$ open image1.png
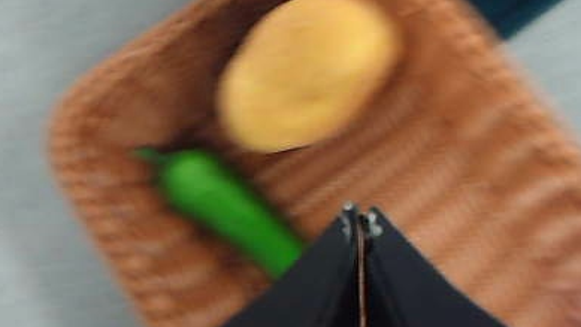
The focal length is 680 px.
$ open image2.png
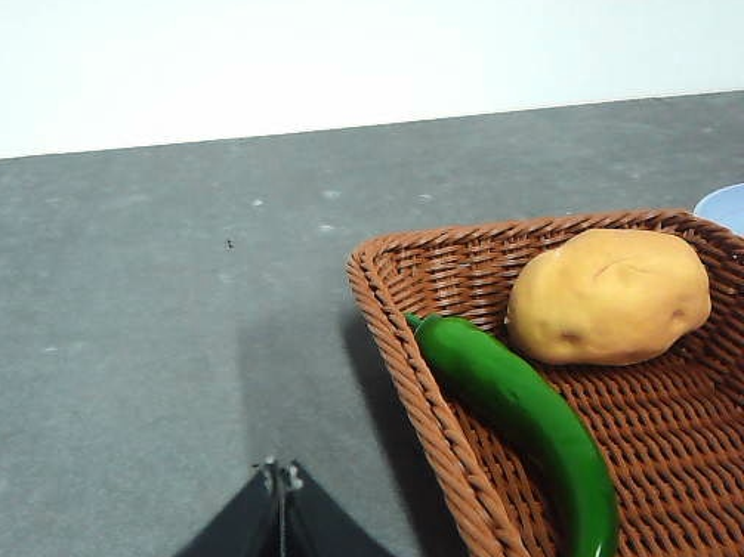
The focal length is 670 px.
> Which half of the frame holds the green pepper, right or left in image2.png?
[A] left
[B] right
[B] right
